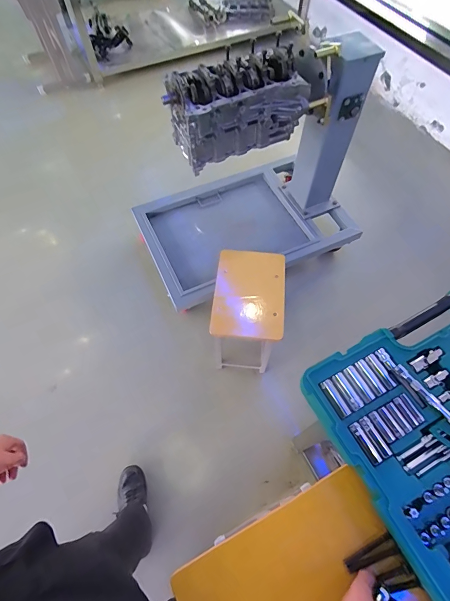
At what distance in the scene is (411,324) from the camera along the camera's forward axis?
64.2 centimetres

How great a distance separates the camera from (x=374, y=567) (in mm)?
521

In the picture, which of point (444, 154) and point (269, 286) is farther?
point (444, 154)

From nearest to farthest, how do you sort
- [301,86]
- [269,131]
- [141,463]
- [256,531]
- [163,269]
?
1. [256,531]
2. [301,86]
3. [269,131]
4. [141,463]
5. [163,269]

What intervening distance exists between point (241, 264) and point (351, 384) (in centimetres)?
70.5

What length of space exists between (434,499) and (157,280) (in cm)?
186.4

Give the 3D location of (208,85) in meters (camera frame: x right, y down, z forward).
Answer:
(-0.048, -0.641, 1.014)

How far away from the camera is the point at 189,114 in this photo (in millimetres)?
1002

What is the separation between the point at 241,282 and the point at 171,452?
0.743 m

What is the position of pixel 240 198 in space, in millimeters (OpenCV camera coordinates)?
(78, -508, 1698)

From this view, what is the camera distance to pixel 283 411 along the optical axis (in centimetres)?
134.6

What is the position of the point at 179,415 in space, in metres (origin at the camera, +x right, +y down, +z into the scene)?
(-0.186, 0.472, 1.401)

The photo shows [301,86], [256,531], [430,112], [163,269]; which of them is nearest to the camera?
[256,531]

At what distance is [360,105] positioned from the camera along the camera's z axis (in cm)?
119.5

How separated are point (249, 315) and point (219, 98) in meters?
0.662

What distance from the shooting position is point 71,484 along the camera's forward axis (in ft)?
4.238

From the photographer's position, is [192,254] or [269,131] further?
[192,254]

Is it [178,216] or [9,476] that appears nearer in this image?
[9,476]

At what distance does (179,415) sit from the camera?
140.0 centimetres

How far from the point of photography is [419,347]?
1.994ft

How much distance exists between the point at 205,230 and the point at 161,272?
0.973 feet

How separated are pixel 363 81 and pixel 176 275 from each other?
3.277ft

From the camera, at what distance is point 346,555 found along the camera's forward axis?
0.523 meters
